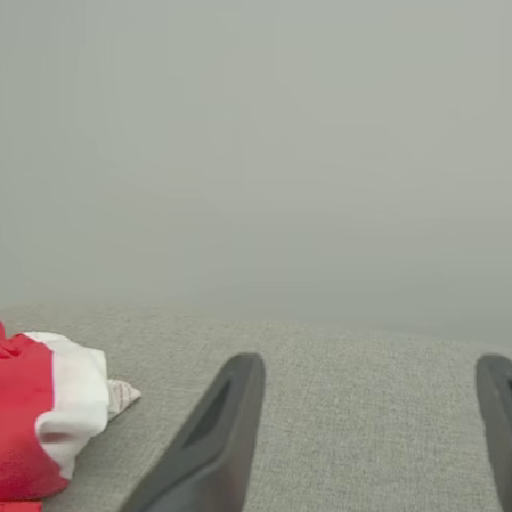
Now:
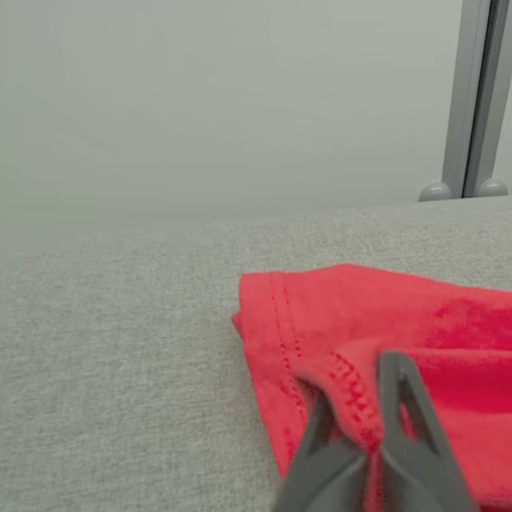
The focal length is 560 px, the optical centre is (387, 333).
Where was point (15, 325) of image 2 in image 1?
[334, 390]
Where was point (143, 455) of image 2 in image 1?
[437, 510]
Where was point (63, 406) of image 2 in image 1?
[377, 459]
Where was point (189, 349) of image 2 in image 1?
[463, 441]
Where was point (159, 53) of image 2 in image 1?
[424, 196]
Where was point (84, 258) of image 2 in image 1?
[372, 350]
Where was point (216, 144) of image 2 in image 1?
[446, 271]
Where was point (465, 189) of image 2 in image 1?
out of view
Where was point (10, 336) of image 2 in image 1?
[333, 398]
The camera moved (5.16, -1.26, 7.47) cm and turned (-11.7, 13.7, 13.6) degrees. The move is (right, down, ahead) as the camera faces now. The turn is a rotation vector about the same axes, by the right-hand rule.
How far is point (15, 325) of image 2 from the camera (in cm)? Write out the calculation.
In image 1: (334, 390)
Lens distortion: too large to triangulate
Depth by eye ≈ 23.0 cm
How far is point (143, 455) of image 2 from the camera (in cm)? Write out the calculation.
In image 1: (437, 510)
Lens distortion: small
Corrected for the turn = (437, 510) rotated by (11.7, -13.7, -13.6) degrees = (329, 391)
Disparity in x = 329 - 143 = 186 px
Pixels from centre = 329 - 387 = -58 px
Depth = (focal length * move right - pixels from centre * move ahead) / disparity = (560 * 5.16 - (-58) * 7.47) / 186 = (2889.6 - (-433.26)) / 186 = 3322.86 / 186 = 17.9 cm
